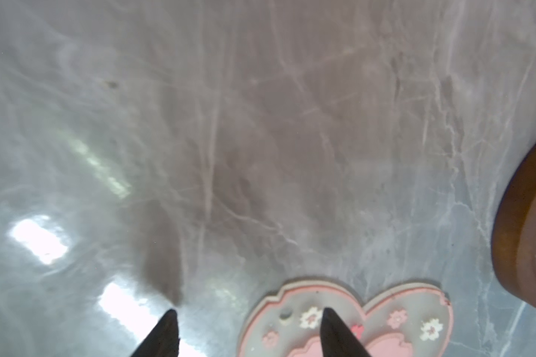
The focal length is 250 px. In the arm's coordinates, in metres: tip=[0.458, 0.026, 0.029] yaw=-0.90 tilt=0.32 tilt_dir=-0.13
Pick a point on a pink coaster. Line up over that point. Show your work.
Pink coaster: at (402, 325)
Where the gripper would land: (240, 298)
Offset right in the picture ≈ 0.088 m
Offset up in the picture ≈ -0.032 m
Picture right, in the arm's axes = (cos(yaw), sin(yaw)) = (cos(-0.90), sin(-0.90)) = (0.622, -0.783)
Picture up, in the arm's axes = (-sin(yaw), cos(yaw)) = (0.783, 0.622)
Move = offset right × picture right + offset up × picture up = 0.088 × (0.622, -0.783) + (-0.032) × (0.783, 0.622) = (0.030, -0.089) m
Goal = tip + move = (0.458, 0.026) + (0.030, -0.089) = (0.488, -0.063) m
Length of the move = √(0.030² + (-0.089)²) = 0.094 m
Lined up before moving (within 0.02 m)? 0.094 ≥ 0.02, so no
